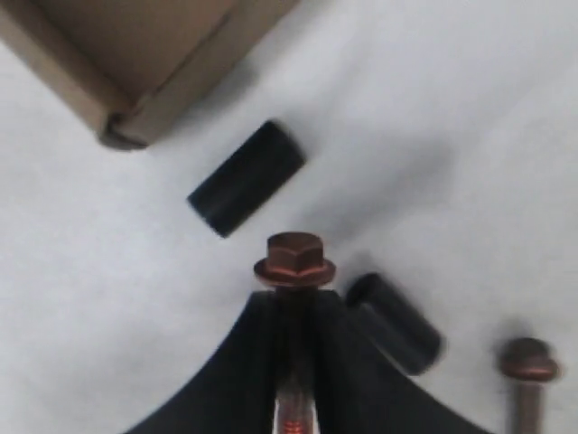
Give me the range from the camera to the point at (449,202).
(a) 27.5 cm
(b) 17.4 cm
b
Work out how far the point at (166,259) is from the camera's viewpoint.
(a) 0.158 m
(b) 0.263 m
a
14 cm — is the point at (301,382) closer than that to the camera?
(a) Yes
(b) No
a
